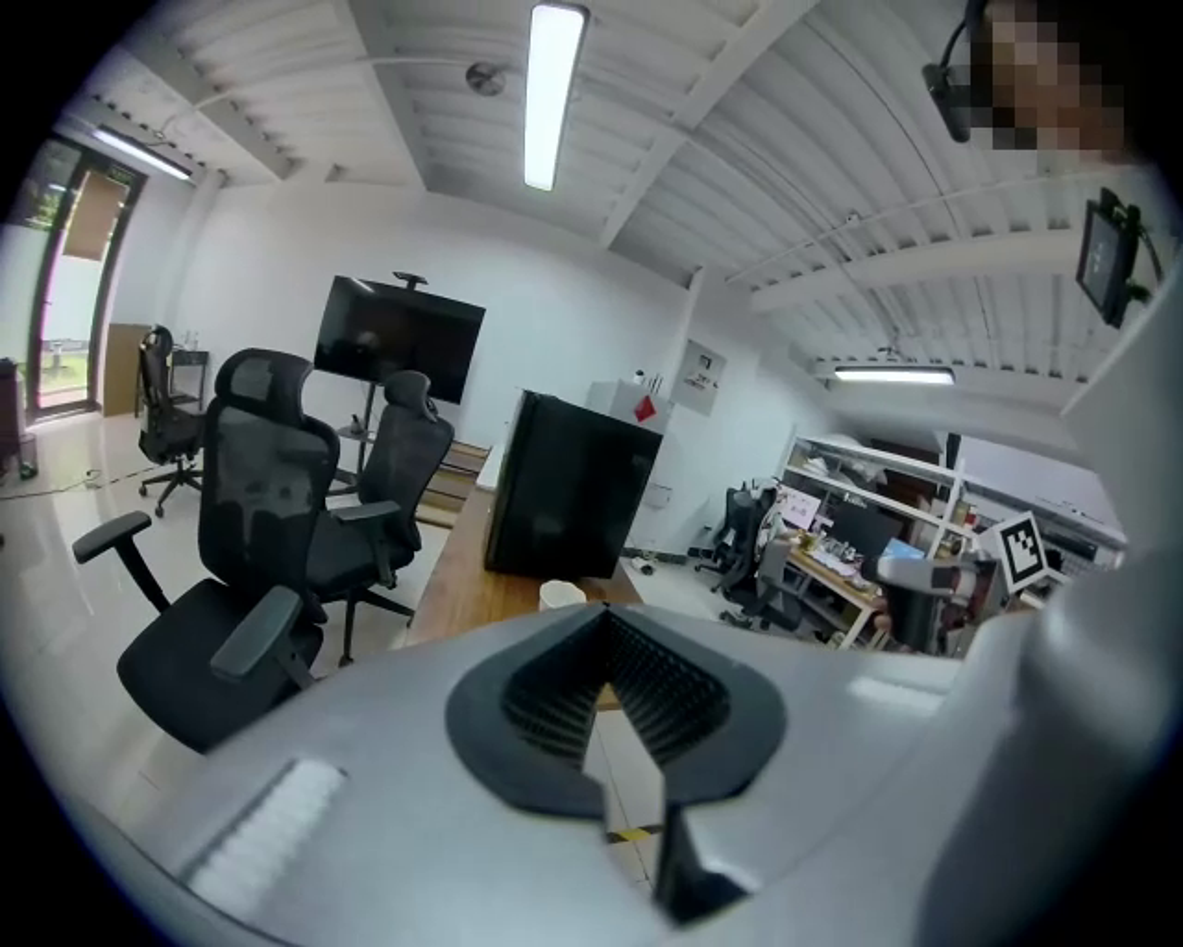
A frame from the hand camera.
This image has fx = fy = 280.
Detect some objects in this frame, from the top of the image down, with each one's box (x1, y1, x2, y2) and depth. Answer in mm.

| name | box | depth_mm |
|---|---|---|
| black television | [314, 276, 484, 403] | 1472 |
| black office chair | [309, 372, 455, 668] | 804 |
| black office chair | [713, 488, 776, 601] | 2358 |
| black office chair | [693, 488, 754, 575] | 2574 |
| wooden desk | [405, 490, 641, 646] | 569 |
| black office chair | [719, 535, 802, 631] | 1370 |
| white cup | [540, 581, 586, 610] | 597 |

